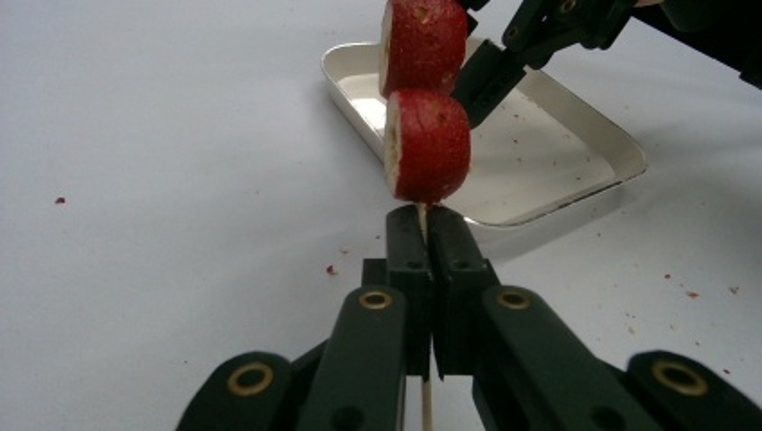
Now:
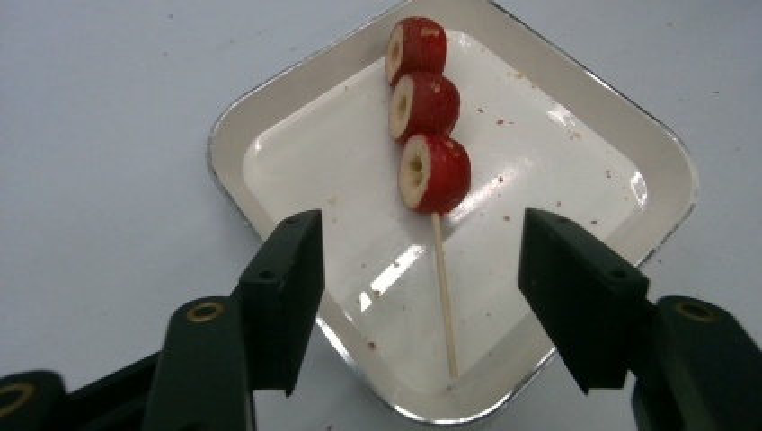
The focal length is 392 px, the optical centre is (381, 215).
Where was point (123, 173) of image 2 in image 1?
[241, 70]
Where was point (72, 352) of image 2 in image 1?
[180, 147]
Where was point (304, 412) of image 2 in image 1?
[360, 223]
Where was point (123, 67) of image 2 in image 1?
[252, 23]
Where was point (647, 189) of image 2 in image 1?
[614, 172]
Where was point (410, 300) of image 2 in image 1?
hidden
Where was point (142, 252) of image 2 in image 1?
[248, 111]
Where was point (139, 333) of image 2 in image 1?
[236, 150]
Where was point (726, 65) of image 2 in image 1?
[662, 135]
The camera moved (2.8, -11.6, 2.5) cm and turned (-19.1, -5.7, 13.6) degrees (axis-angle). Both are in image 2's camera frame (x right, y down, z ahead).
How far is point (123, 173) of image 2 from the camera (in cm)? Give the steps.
Same point in image 1: (241, 70)
Lens distortion: small
Without the rotation = (241, 70) rotated by (19.1, 5.7, -13.6) degrees = (211, -53)
Disparity in y = -53 - 173 = -226 px
Pixels from centre = -53 - 215 = -268 px
Depth = (focal length * move down - pixels from centre * move ahead) / disparity = (392 * (-11.6) - (-268) * 2.5) / (-226) = (-4547.2 - (-670)) / (-226) = -3877.2 / (-226) = 17.2 cm
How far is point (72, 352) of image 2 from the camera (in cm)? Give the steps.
Same point in image 1: (180, 147)
Lens distortion: small
Without the rotation = (180, 147) rotated by (19.1, 5.7, -13.6) degrees = (184, 57)
Disparity in y = 57 - 352 = -295 px
Pixels from centre = 57 - 215 = -158 px
Depth = (focal length * move down - pixels from centre * move ahead) / disparity = (392 * (-11.6) - (-158) * 2.5) / (-295) = (-4547.2 - (-395)) / (-295) = -4152.2 / (-295) = 14.1 cm
